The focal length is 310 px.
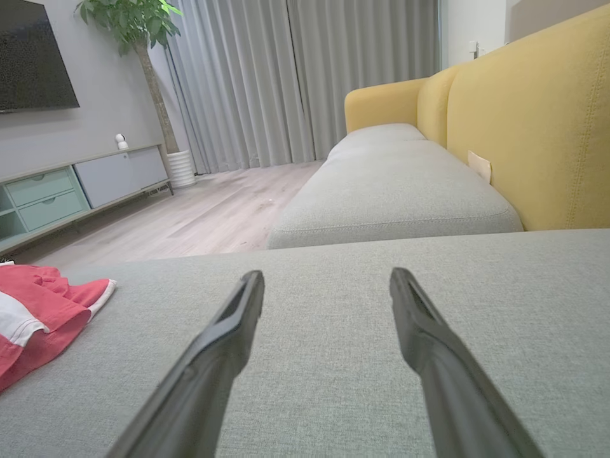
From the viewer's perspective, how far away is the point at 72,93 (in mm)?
2554

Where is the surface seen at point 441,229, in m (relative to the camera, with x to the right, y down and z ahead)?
(0.274, 0.001, 0.615)

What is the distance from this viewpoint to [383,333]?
26.0 centimetres

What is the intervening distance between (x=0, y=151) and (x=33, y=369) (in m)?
2.587

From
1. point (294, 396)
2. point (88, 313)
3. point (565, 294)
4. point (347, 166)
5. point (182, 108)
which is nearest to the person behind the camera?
point (294, 396)

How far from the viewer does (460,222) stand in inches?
24.00

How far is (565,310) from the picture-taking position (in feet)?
0.817

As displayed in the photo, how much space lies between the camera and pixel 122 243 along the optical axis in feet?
6.503

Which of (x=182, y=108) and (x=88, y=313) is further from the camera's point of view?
(x=182, y=108)

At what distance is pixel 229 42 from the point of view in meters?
3.647

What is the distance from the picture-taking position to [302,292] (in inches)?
13.56

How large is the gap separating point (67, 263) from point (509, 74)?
219.0cm

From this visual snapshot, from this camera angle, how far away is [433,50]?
3.297m

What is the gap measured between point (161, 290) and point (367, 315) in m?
0.281

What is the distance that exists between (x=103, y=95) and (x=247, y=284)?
3.596m

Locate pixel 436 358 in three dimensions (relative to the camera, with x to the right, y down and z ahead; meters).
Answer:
(0.031, 0.031, 0.070)

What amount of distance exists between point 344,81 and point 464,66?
2454 millimetres

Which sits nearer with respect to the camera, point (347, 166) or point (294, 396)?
point (294, 396)

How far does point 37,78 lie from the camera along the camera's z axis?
2300 mm

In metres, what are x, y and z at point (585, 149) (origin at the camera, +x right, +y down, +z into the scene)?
(0.450, -0.129, 0.476)

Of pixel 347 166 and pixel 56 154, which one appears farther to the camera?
pixel 56 154

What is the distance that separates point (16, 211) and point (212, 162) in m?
2.497

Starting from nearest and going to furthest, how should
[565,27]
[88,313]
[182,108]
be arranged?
[88,313], [565,27], [182,108]
